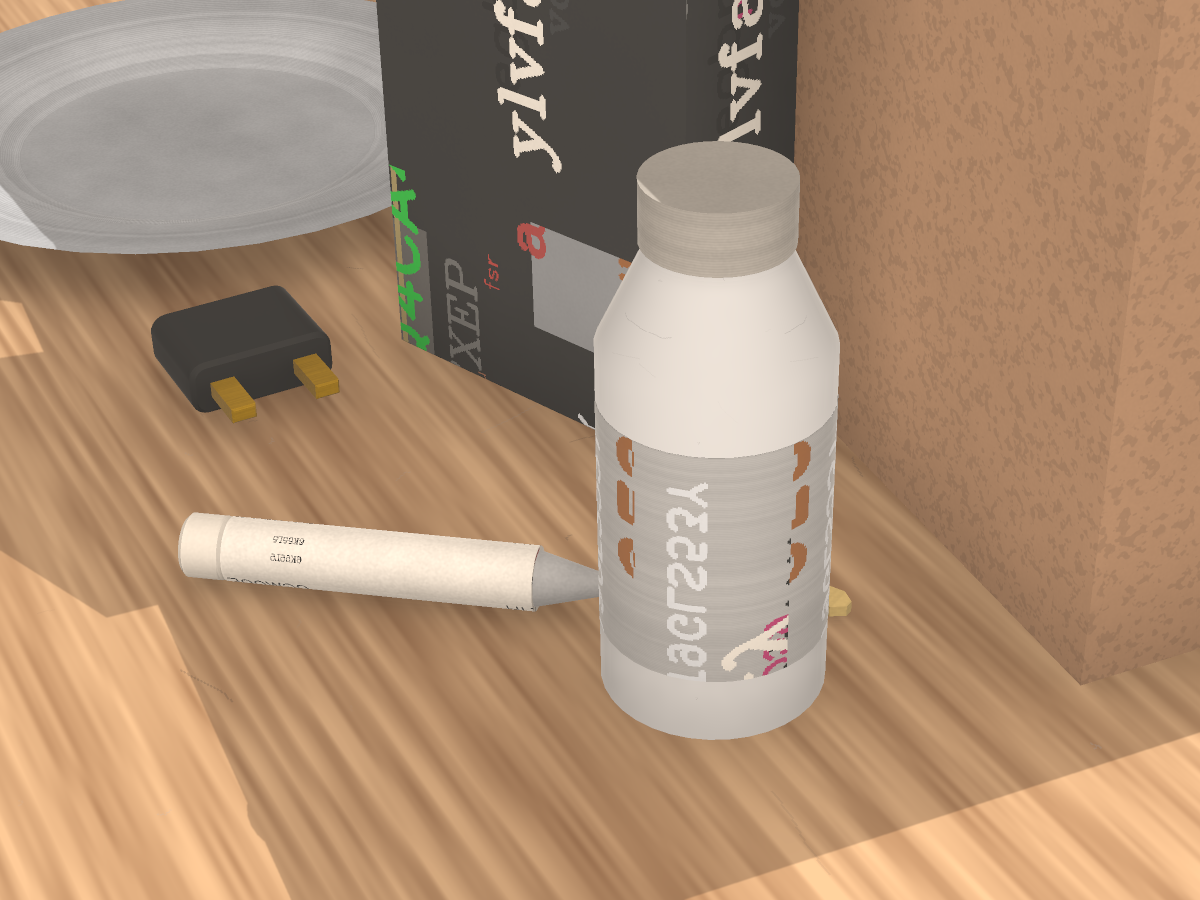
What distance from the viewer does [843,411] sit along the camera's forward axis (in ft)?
1.804

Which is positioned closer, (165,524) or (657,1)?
(657,1)

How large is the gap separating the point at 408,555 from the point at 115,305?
0.164 meters

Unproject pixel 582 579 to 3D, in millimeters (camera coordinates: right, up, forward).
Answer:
(-4, -28, 492)

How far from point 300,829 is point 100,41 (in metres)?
0.379

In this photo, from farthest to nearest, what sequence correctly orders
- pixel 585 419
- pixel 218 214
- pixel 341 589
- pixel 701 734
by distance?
pixel 218 214 > pixel 585 419 > pixel 341 589 > pixel 701 734

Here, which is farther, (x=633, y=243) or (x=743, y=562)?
(x=633, y=243)

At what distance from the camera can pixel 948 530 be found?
0.513 metres

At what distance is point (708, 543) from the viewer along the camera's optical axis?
0.435m

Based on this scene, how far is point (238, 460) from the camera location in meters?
0.552

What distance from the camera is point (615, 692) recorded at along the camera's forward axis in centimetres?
47.1

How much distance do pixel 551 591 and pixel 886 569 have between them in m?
0.077

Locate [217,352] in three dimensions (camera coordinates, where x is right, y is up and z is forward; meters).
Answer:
(-0.095, 0.024, 0.567)

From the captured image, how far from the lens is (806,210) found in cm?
54.3

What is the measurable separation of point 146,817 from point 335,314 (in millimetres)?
198

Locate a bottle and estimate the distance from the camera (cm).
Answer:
(715, 452), 42.4 cm

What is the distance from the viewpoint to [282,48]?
743mm

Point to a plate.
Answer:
(190, 124)

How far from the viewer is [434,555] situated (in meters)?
0.494
